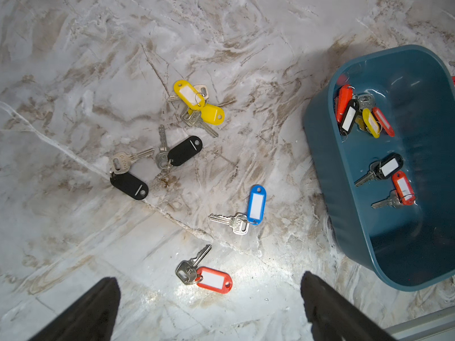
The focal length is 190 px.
Given the fingertips' 10 in straight-line range, does the blue tag near column 258, row 195 lie out of range?
Answer:
No.
In this gripper-camera shot, is the red key tag near column 216, row 281 positioned more than 3.6 in from the fingertips, measured point to point?
Answer:
Yes.
